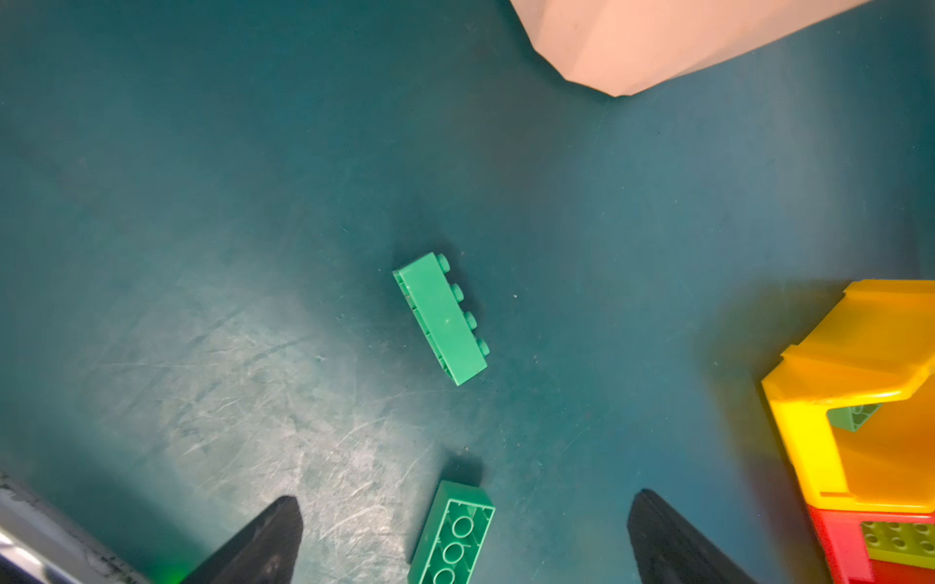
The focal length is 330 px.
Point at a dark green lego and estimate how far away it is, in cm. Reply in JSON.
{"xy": [433, 297], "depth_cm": 16.0}
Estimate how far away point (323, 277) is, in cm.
17.3
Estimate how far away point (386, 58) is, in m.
0.168
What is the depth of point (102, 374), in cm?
15.1
